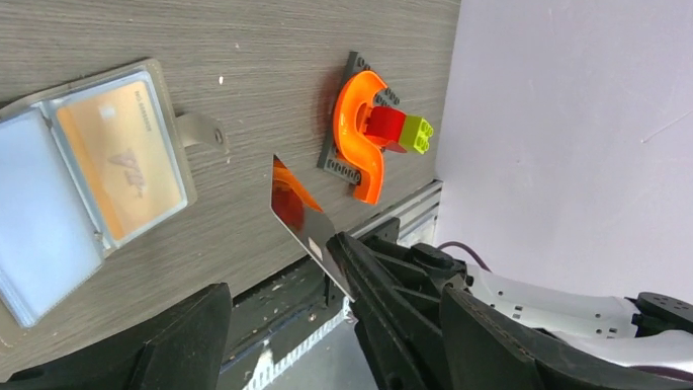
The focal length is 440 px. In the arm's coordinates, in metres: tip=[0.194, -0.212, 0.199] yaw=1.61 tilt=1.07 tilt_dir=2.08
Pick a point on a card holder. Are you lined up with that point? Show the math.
Card holder: at (59, 176)
Where the gripper would land, going straight down: (59, 192)
Gap right in the picture: about 0.004 m
Gap up in the picture: about 0.007 m
Picture right, in the arm's axes = (cos(yaw), sin(yaw)) = (cos(1.61), sin(1.61)) = (-0.039, 0.999)
Picture up, in the arm's axes = (-sin(yaw), cos(yaw)) = (-0.999, -0.039)
Move = gap right * picture right + gap up * picture up = 0.004 * (-0.039, 0.999) + 0.007 * (-0.999, -0.039) = (-0.007, 0.004) m
New position = tip + move = (0.194, -0.212) + (-0.007, 0.004) = (0.187, -0.208) m
Length of the move = sqrt((-0.007)^2 + 0.004^2) = 0.008 m
Lined up (within 0.02 m)? 0.008 < 0.02, so yes
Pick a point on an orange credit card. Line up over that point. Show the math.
Orange credit card: at (109, 123)
Where the gripper would land, going straight down: (59, 192)
Gap right in the picture: about 0.040 m
Gap up in the picture: about 0.027 m
Picture right, in the arm's axes = (cos(yaw), sin(yaw)) = (cos(1.61), sin(1.61)) = (-0.039, 0.999)
Picture up, in the arm's axes = (-sin(yaw), cos(yaw)) = (-0.999, -0.039)
Move = gap right * picture right + gap up * picture up = 0.040 * (-0.039, 0.999) + 0.027 * (-0.999, -0.039) = (-0.029, 0.039) m
New position = tip + move = (0.194, -0.212) + (-0.029, 0.039) = (0.165, -0.173) m
Length of the move = sqrt((-0.029)^2 + 0.039^2) = 0.049 m
Lined up already (within 0.02 m)? 0.049 >= 0.02, so no
